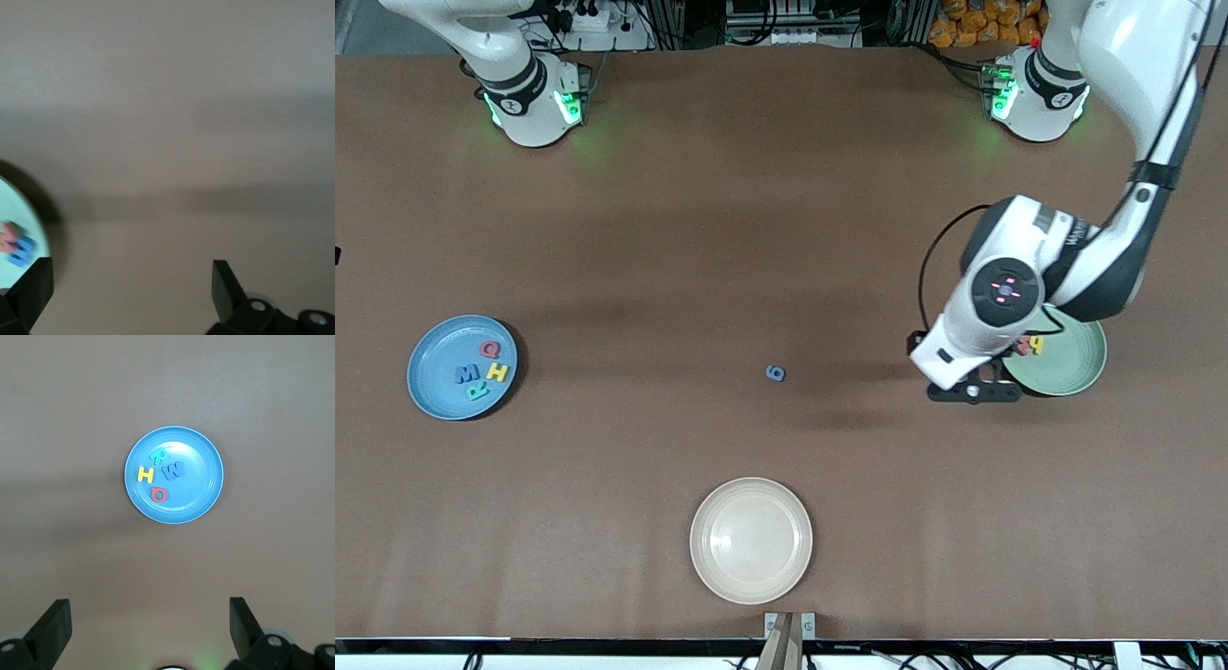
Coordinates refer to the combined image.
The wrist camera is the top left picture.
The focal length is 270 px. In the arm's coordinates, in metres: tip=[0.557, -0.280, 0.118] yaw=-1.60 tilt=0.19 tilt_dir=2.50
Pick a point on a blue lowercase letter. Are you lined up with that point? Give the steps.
Blue lowercase letter: pixel (24, 249)
Going straight down, the gripper lands at: (153, 201)
Error right in the image ≈ -0.147 m
Error up in the image ≈ -0.057 m
Image right, in the arm's axes = (cos(yaw), sin(yaw)) = (cos(-1.60), sin(-1.60)) = (-0.029, -1.000)
Image up, in the arm's axes = (-sin(yaw), cos(yaw)) = (1.000, -0.029)
Move = error right × image right + error up × image up = -0.147 × (-0.029, -1.000) + (-0.057) × (1.000, -0.029) = (-0.053, 0.149) m
Goal = tip + move = (0.557, -0.280) + (-0.053, 0.149) = (0.504, -0.131) m
Distance to move = √((-0.053)² + 0.149²) = 0.158 m
Lined up (within 0.02 m)? 0.158 ≥ 0.02, so no
